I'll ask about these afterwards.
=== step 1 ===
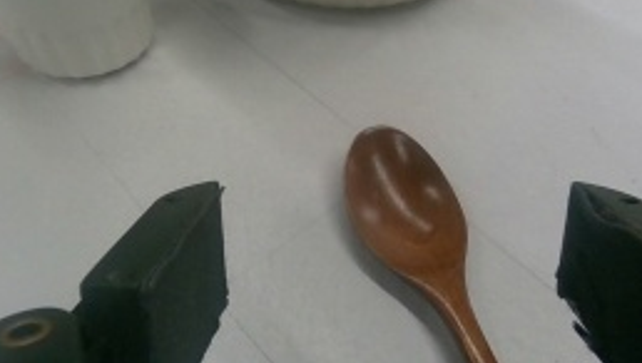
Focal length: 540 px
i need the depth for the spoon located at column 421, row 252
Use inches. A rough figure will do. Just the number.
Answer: 7
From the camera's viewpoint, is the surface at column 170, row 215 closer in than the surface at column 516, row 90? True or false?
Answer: true
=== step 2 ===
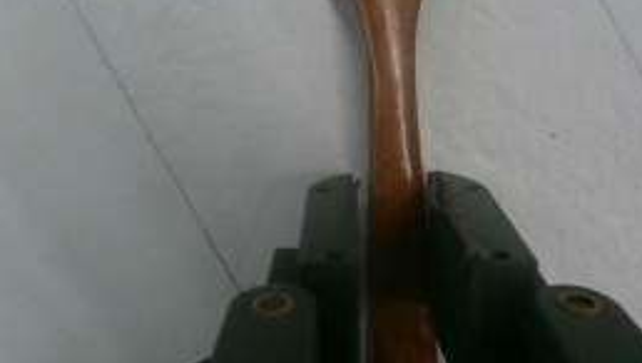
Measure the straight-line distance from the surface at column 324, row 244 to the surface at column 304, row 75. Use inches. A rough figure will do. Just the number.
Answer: 2
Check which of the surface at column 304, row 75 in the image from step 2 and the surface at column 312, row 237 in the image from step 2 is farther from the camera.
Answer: surface at column 304, row 75 in the image from step 2
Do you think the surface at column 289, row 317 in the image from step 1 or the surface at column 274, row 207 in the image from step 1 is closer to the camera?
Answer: surface at column 289, row 317 in the image from step 1
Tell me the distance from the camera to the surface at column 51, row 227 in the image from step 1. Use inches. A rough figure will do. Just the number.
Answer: 8
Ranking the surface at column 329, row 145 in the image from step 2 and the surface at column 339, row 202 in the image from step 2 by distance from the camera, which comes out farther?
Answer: surface at column 329, row 145 in the image from step 2
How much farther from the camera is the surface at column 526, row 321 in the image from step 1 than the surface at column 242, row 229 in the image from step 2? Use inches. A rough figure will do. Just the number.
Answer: 3
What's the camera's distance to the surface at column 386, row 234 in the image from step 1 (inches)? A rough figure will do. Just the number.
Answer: 8
